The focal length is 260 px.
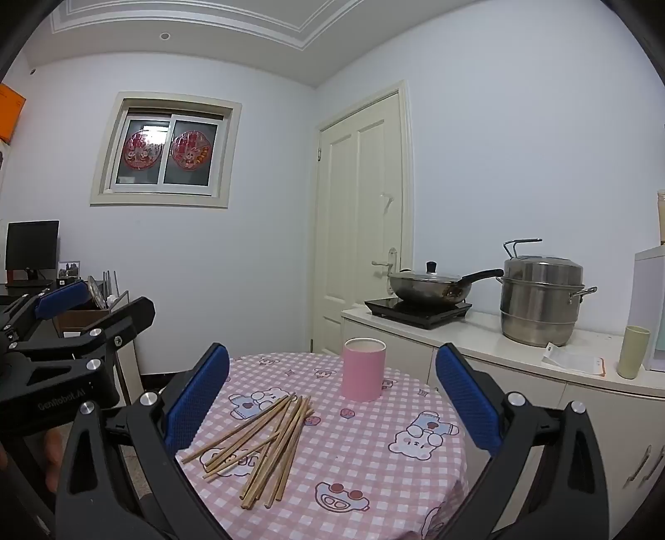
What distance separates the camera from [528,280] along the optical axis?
1.750 feet

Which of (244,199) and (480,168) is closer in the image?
(480,168)

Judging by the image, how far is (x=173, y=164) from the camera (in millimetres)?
1466

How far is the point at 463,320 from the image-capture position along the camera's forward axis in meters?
0.820

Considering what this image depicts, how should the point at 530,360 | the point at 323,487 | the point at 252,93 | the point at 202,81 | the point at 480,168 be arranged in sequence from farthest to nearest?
1. the point at 252,93
2. the point at 202,81
3. the point at 480,168
4. the point at 530,360
5. the point at 323,487

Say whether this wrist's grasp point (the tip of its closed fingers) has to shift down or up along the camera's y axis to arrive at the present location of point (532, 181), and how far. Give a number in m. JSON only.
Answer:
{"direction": "up", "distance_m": 0.385}

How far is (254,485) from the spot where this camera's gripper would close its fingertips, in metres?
0.246

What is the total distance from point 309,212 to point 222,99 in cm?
116.9

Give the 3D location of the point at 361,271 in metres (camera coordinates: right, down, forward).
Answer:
(0.180, 0.002, 1.557)

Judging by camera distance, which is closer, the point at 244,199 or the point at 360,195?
the point at 360,195

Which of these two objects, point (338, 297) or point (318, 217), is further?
point (318, 217)

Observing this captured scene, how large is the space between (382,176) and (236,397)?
1.346 meters

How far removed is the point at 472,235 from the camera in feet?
3.223

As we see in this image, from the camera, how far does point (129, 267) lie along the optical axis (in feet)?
4.213

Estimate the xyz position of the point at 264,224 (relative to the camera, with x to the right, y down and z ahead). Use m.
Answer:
(-0.493, -0.338, 1.822)

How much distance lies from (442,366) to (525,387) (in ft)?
1.735

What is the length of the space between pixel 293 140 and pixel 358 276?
1237 millimetres

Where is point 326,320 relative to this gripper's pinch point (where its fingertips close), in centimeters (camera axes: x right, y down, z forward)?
(-4.2, 32.4, 173.6)

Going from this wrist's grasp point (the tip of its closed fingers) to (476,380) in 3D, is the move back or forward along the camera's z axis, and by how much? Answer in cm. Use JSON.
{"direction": "back", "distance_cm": 5.2}

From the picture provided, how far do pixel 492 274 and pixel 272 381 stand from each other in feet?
1.976

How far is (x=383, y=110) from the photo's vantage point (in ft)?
4.497

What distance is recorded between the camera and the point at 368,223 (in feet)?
4.928

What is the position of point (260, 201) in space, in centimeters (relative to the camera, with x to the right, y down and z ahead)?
(-51.8, -50.5, 179.4)

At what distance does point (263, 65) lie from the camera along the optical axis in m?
1.574

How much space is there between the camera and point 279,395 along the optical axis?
0.450 m

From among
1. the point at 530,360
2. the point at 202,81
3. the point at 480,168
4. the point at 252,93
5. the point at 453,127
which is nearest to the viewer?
the point at 530,360

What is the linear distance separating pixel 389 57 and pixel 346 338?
1766mm
